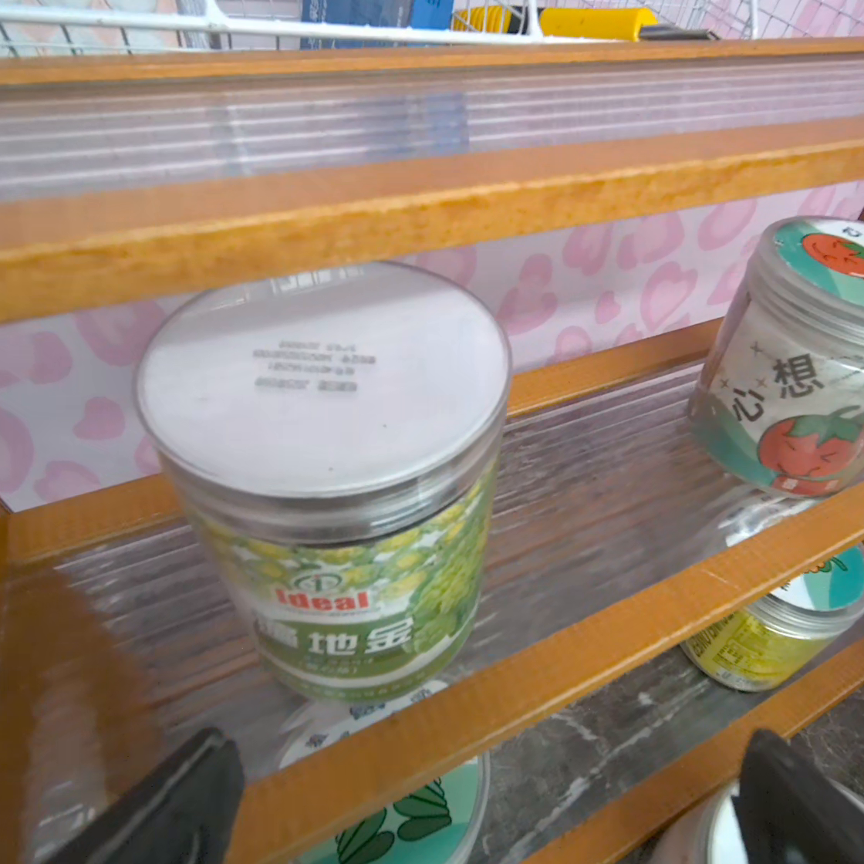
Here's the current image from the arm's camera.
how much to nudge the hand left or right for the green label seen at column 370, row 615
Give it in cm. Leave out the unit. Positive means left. 3
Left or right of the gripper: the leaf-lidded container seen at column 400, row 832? left
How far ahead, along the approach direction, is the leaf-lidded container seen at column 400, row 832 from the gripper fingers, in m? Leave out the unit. 0.05
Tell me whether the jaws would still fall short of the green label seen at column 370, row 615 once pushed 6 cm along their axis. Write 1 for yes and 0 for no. 0
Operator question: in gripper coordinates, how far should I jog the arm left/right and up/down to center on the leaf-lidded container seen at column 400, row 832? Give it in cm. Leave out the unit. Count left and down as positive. 3, 11
